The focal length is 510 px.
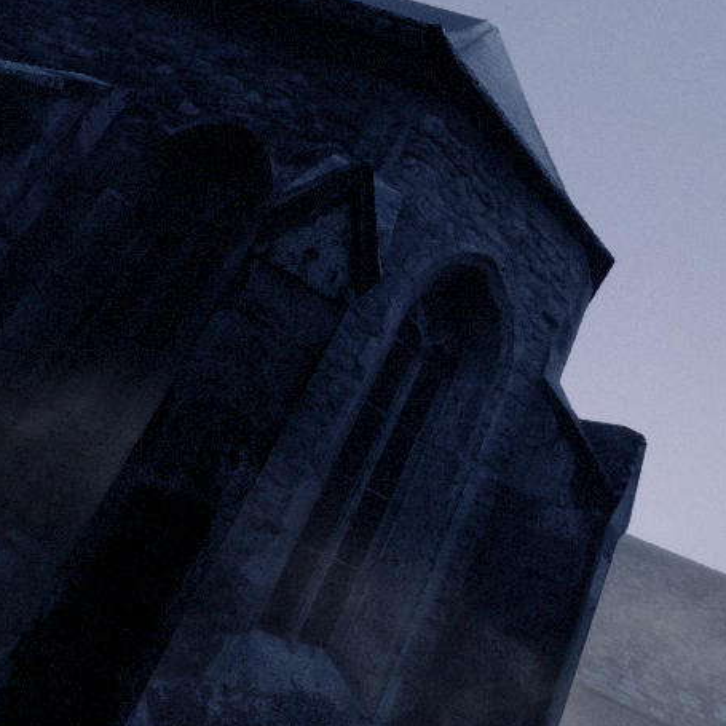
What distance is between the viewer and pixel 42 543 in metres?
3.62

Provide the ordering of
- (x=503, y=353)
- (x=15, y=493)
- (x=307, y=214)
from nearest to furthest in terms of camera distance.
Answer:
(x=307, y=214)
(x=15, y=493)
(x=503, y=353)

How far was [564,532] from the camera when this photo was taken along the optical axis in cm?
404

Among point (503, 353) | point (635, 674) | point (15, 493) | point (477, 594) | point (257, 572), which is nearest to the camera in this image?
point (257, 572)

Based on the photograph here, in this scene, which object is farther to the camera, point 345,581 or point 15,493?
point 345,581

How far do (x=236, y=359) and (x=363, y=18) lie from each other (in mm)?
3554

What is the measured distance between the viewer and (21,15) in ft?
17.1

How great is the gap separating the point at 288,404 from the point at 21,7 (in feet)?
17.3

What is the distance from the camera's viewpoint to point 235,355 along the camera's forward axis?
2300mm

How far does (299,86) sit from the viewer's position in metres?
4.74

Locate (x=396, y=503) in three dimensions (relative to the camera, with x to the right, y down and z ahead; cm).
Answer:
(31, 127, 446)

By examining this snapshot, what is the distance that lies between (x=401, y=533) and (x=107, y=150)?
4062 millimetres

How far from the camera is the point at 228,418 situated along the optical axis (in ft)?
7.32

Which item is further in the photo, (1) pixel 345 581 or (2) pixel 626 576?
(2) pixel 626 576

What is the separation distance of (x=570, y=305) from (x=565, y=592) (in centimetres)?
288

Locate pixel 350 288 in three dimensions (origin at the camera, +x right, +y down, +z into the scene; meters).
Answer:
(-0.05, -0.35, 2.51)

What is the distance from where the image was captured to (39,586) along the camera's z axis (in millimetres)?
3313

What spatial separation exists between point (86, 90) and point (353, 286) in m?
3.34

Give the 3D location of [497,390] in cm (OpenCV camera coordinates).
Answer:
(126, 26, 466)

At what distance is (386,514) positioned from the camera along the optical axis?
175 inches

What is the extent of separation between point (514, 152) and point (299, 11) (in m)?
2.18

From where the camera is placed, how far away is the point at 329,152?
14.6 feet

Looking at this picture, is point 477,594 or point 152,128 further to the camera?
point 152,128
